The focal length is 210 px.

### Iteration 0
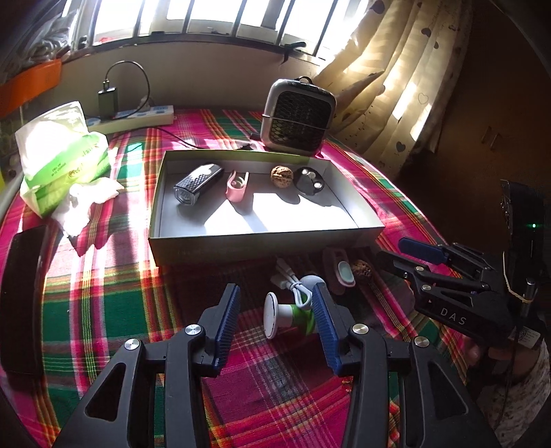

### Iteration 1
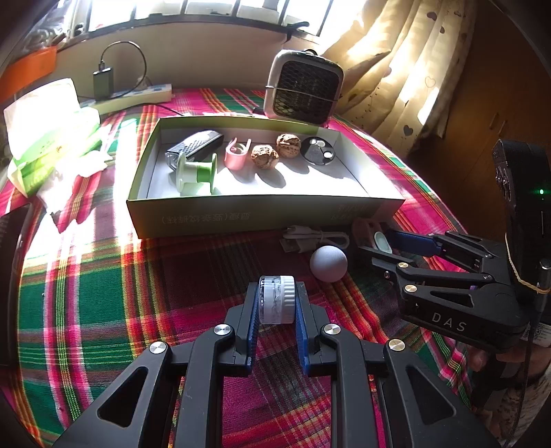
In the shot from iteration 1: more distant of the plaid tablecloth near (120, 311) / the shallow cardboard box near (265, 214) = The shallow cardboard box
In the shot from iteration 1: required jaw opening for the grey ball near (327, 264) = 2.5 centimetres
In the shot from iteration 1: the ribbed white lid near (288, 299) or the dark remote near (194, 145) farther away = The dark remote
